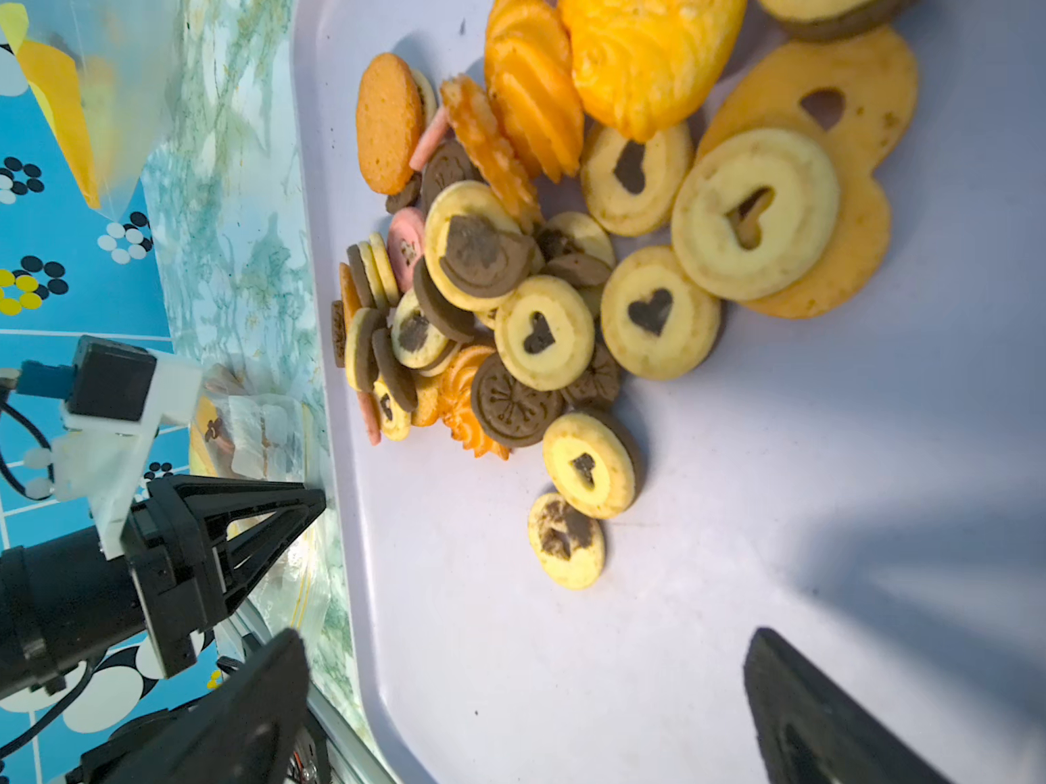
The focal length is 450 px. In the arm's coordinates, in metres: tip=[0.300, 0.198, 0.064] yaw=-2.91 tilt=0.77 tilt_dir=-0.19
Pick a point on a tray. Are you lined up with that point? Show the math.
Tray: pixel (887, 502)
Going straight down, the gripper lands at: (639, 552)
Error right in the image ≈ 0.054 m
Error up in the image ≈ 0.030 m
Image right, in the arm's axes = (cos(yaw), sin(yaw)) = (cos(-2.91), sin(-2.91)) = (-0.973, -0.230)
Image up, in the arm's axes = (-sin(yaw), cos(yaw)) = (0.230, -0.973)
Move = error right * image right + error up * image up = 0.054 * (-0.973, -0.230) + 0.030 * (0.230, -0.973) = (-0.046, -0.042) m
New position = tip + move = (0.300, 0.198) + (-0.046, -0.042) = (0.254, 0.156) m
Distance to move = sqrt((-0.046)^2 + (-0.042)^2) = 0.062 m
Lined up (within 0.02 m)? 0.062 >= 0.02, so no
